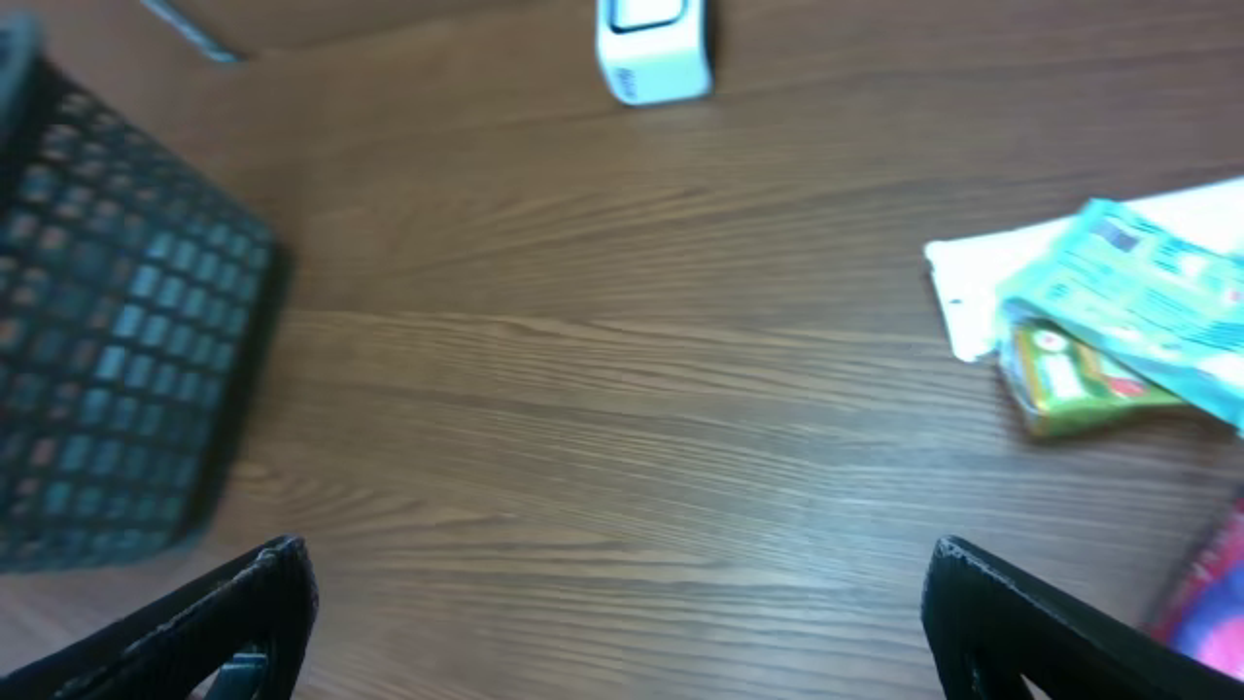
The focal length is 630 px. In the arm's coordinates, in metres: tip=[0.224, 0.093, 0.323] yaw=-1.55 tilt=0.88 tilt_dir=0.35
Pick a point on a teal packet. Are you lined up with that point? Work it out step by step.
Teal packet: pixel (1138, 290)
Spot straight below the gripper: (819, 596)
Error right in the picture ≈ 0.178 m
Error up in the picture ≈ 0.143 m
Picture right, in the arm's axes = (cos(yaw), sin(yaw)) = (cos(-1.55), sin(-1.55)) = (0.021, -1.000)
Picture up, in the arm's axes = (-sin(yaw), cos(yaw)) = (1.000, 0.021)
Move = error right × picture right + error up × picture up = 0.178 × (0.021, -1.000) + 0.143 × (1.000, 0.021) = (0.147, -0.175) m
Target = tip + move = (0.224, 0.093) + (0.147, -0.175) = (0.371, -0.082) m
Distance to move = √(0.147² + (-0.175)²) = 0.229 m
Lined up (within 0.02 m)? 0.229 ≥ 0.02, so no
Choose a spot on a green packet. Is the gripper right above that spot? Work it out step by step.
Green packet: pixel (1077, 391)
Spot straight below the gripper: (819, 596)
Error right in the picture ≈ 0.143 m
Error up in the picture ≈ 0.096 m
Picture right, in the arm's axes = (cos(yaw), sin(yaw)) = (cos(-1.55), sin(-1.55)) = (0.021, -1.000)
Picture up, in the arm's axes = (-sin(yaw), cos(yaw)) = (1.000, 0.021)
Move = error right × picture right + error up × picture up = 0.143 × (0.021, -1.000) + 0.096 × (1.000, 0.021) = (0.099, -0.141) m
Target = tip + move = (0.224, 0.093) + (0.099, -0.141) = (0.323, -0.048) m
Distance to move = √(0.099² + (-0.141)²) = 0.172 m
Lined up (within 0.02 m)? 0.172 ≥ 0.02, so no
